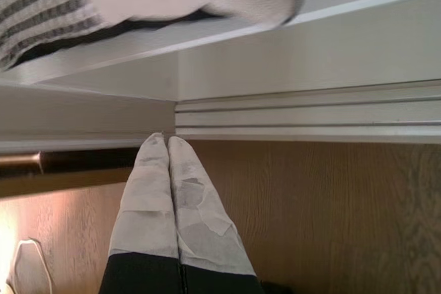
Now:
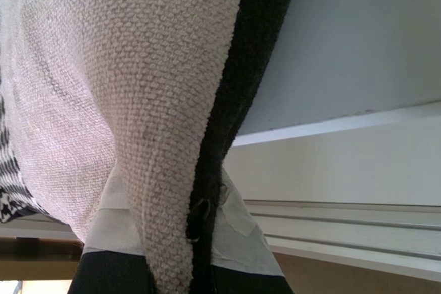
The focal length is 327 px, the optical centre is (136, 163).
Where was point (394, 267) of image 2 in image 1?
[359, 137]
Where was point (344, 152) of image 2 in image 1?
[321, 42]
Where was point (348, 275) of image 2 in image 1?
[314, 152]
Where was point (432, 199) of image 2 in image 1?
[394, 76]
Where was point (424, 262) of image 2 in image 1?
[383, 129]
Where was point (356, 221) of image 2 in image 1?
[329, 103]
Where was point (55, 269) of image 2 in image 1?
[44, 184]
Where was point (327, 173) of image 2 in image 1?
[305, 62]
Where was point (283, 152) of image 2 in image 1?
[261, 47]
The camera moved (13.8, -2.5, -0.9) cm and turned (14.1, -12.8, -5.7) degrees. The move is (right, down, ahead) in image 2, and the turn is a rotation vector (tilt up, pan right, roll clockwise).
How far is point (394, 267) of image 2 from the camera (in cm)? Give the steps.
Match in image 1: (359, 137)
Lens distortion: small
Without the rotation = (359, 137) rotated by (-14.1, 12.8, 5.7) degrees = (492, 254)
Parallax in x = 492 - 394 = 98 px
Pixels from centre = 492 - 136 = 356 px
Depth = (focal length · move right - pixels from centre · move ahead) / parallax = (327 · 13.8 - 356 · (-0.9)) / 98 = (4512.6 - (-320.4)) / 98 = 4833 / 98 = 49.3 cm
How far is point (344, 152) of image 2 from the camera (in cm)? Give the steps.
Match in image 1: (321, 42)
Lens distortion: small
Without the rotation = (321, 42) rotated by (-14.1, 12.8, 5.7) degrees = (427, 139)
Parallax in x = 427 - 344 = 83 px
Pixels from centre = 427 - 136 = 291 px
Depth = (focal length · move right - pixels from centre · move ahead) / parallax = (327 · 13.8 - 291 · (-0.9)) / 83 = (4512.6 - (-261.9)) / 83 = 4774.5 / 83 = 57.5 cm
